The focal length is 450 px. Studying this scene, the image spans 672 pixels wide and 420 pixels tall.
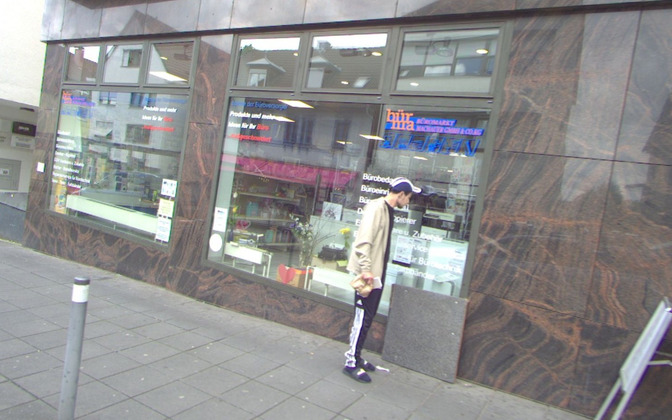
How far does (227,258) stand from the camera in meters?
6.07

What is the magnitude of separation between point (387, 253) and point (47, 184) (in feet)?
21.9

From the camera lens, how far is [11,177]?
40.1 ft

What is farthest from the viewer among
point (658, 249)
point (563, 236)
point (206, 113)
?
point (206, 113)

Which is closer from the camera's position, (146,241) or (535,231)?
(535,231)

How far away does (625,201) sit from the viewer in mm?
3453

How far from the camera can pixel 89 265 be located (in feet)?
22.6

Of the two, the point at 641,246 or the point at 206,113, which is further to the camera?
the point at 206,113

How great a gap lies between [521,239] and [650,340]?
110cm

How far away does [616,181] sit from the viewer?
11.5 feet

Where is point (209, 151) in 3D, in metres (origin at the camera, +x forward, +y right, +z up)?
(5.72, -1.61, 0.71)

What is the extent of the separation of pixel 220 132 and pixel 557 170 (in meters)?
3.80

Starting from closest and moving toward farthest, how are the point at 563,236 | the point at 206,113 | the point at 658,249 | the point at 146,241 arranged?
the point at 658,249 < the point at 563,236 < the point at 206,113 < the point at 146,241

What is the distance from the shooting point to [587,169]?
11.8 ft

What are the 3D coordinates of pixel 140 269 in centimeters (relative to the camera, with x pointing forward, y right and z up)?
(631, -277, -81)

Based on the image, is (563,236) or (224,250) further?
(224,250)

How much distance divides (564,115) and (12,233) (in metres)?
9.34

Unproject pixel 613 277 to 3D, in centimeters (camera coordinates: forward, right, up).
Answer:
(349, 212, -50)

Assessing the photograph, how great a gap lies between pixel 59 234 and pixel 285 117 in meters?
5.79

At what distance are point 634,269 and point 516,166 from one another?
1.13 m

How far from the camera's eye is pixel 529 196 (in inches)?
149

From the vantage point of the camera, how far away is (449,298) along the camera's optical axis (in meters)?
4.01

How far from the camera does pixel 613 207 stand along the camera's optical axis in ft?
11.5
